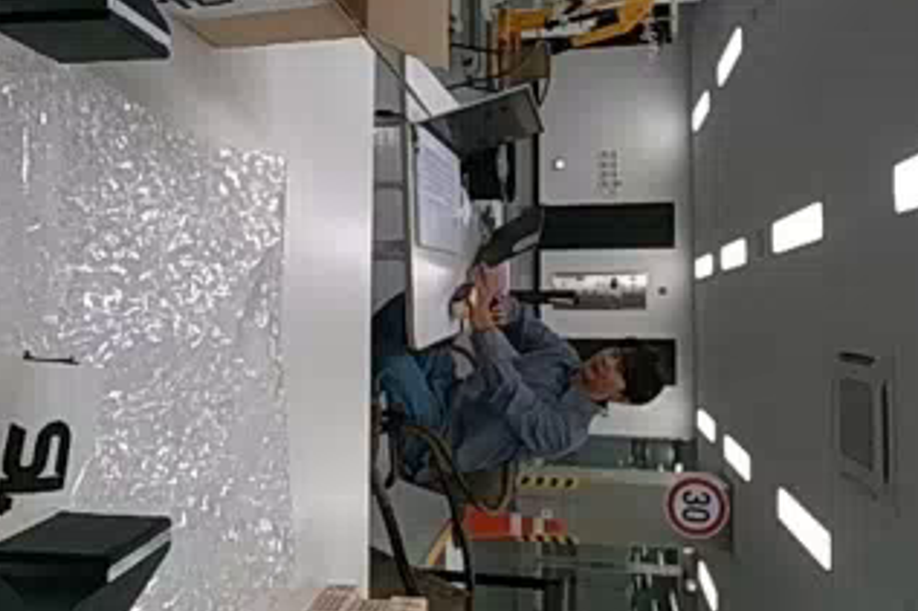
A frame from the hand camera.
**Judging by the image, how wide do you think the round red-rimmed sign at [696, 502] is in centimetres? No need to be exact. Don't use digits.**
forty-six centimetres

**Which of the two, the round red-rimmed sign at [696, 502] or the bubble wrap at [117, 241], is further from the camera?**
the round red-rimmed sign

